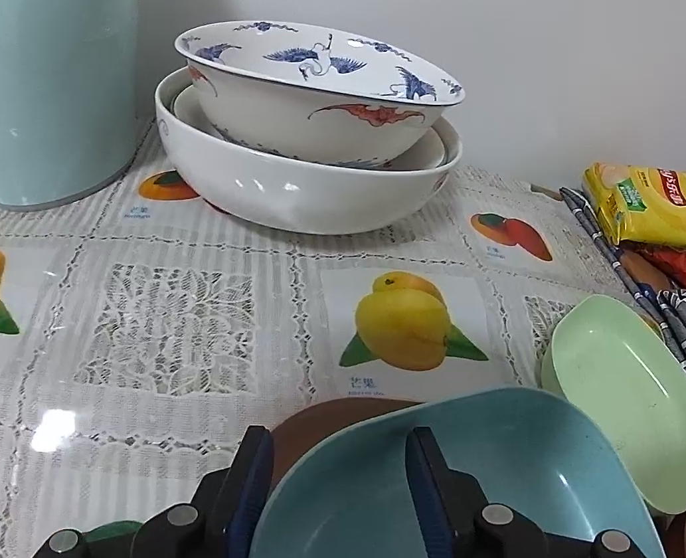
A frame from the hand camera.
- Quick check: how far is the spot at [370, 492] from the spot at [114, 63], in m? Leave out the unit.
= 0.268
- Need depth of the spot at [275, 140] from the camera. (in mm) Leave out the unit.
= 198
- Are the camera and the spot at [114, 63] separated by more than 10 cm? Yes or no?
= Yes
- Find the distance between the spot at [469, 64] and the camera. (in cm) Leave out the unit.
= 34.7
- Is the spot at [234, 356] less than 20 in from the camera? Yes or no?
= Yes
